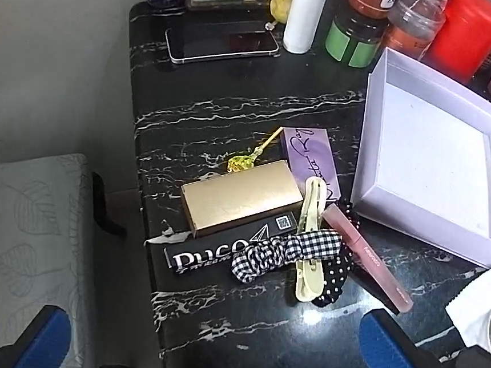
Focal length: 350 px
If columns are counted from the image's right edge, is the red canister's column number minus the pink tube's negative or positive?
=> Negative.
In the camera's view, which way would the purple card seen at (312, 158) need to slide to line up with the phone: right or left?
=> Left.
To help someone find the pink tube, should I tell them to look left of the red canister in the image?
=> Yes.
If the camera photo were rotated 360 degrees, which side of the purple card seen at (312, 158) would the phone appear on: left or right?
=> Left.
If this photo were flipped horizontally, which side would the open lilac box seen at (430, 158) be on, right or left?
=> Left.
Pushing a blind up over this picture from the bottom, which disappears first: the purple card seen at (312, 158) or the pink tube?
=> The pink tube.
